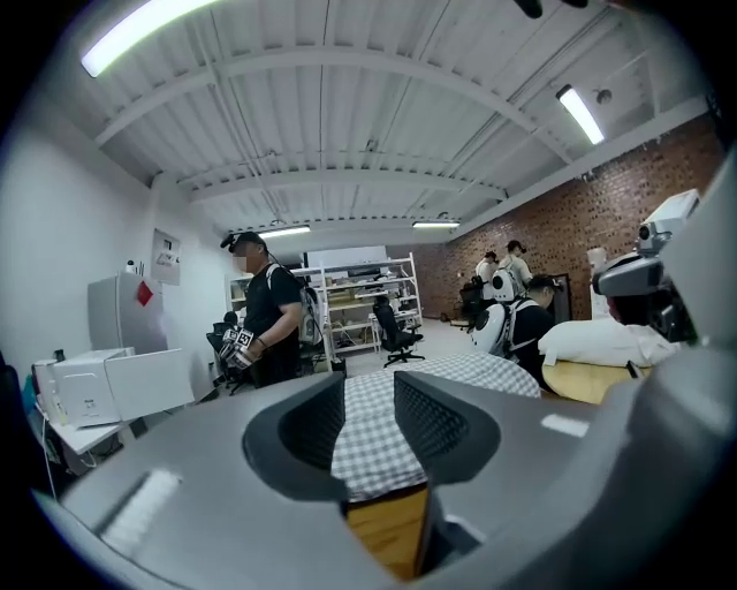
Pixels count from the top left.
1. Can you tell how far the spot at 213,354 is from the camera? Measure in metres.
about 1.964 m
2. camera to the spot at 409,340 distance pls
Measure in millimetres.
about 2426 mm
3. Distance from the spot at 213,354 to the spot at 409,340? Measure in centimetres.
about 289.6 cm
